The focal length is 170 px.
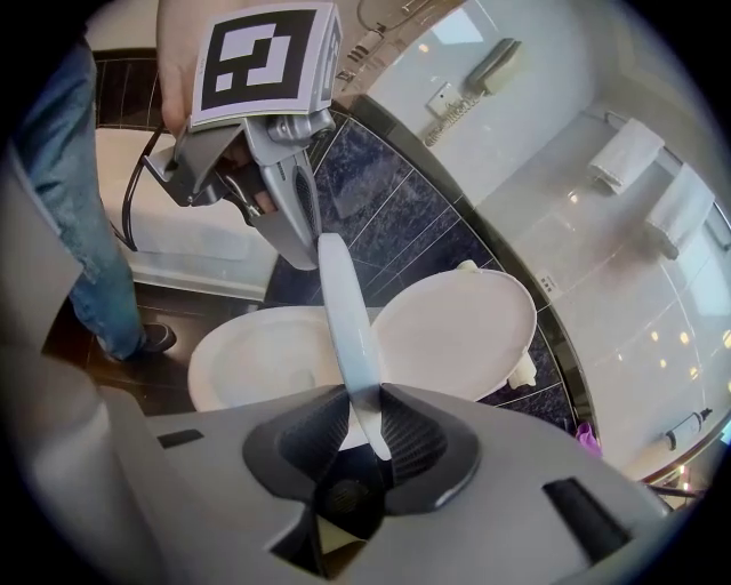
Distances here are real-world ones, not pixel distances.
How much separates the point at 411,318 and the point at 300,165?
456 millimetres

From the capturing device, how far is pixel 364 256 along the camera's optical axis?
0.71 metres

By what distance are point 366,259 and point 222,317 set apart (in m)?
0.70

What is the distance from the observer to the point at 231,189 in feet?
0.27

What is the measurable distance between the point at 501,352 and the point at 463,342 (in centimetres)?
9.6

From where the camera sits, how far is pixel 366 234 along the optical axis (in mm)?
614

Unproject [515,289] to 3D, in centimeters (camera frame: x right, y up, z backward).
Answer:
(35.4, 2.1, -33.4)

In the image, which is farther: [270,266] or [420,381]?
[270,266]

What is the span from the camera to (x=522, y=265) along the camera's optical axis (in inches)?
17.59

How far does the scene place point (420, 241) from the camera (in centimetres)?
71.4

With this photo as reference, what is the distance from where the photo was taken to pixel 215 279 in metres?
0.60

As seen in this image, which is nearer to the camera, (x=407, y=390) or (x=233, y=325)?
(x=407, y=390)

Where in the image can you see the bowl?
[264,359]

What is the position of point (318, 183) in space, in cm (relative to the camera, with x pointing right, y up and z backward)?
(-13.2, 31.3, -40.9)

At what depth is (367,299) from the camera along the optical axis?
1.05 meters

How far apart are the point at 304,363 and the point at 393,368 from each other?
12.15 inches

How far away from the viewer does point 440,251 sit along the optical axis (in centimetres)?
70.9

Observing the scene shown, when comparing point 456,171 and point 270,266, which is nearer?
point 456,171
